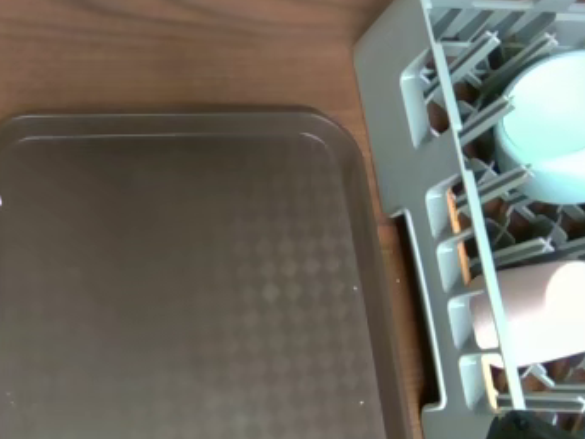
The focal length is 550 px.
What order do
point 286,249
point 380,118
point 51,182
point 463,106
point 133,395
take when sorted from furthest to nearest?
1. point 463,106
2. point 380,118
3. point 286,249
4. point 51,182
5. point 133,395

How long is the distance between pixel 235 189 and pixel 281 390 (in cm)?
15.5

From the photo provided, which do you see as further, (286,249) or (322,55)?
(322,55)

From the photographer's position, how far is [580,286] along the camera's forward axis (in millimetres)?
373

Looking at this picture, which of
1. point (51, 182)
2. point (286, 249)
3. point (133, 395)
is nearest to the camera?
point (133, 395)

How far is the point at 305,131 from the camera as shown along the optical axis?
0.462m

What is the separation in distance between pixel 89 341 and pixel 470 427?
265 mm

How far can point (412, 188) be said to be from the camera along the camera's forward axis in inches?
16.85

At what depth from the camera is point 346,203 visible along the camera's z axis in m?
0.457

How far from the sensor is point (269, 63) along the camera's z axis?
0.474 meters

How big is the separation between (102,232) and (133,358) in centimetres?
9.3

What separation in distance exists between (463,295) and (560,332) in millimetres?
62

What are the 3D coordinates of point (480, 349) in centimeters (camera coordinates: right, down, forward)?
(12.2, 8.6, 37.3)

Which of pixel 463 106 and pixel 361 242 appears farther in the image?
pixel 463 106

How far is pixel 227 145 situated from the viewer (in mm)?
438

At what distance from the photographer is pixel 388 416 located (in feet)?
1.363

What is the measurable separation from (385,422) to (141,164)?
26.6 centimetres

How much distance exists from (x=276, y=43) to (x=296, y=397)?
0.292 meters

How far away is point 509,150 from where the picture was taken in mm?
443

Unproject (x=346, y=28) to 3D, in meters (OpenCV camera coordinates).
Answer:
(0.046, -0.171, 0.510)

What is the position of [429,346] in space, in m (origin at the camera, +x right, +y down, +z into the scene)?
(0.106, 0.100, 0.443)

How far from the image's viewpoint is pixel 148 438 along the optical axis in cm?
35.7

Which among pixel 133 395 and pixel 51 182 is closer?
pixel 133 395
